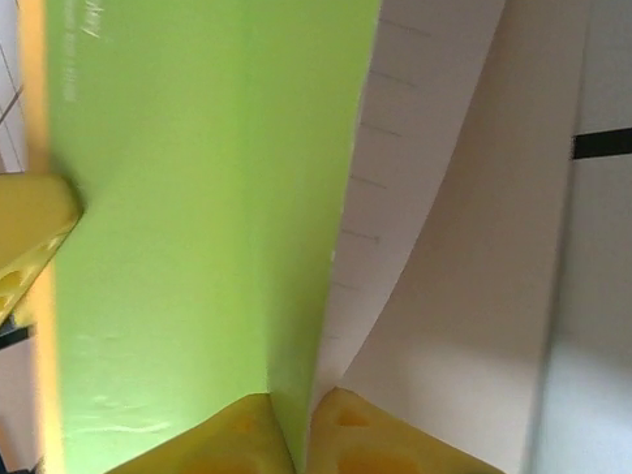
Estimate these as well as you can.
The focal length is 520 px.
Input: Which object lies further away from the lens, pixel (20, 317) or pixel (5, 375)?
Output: pixel (5, 375)
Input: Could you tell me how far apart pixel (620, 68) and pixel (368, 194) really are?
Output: about 42 mm
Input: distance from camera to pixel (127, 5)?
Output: about 133 mm
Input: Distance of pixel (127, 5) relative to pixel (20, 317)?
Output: about 104 mm
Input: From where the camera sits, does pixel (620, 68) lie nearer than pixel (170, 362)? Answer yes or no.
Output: yes
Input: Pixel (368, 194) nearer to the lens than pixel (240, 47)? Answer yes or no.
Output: yes
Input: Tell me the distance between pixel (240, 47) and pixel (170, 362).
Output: about 93 mm
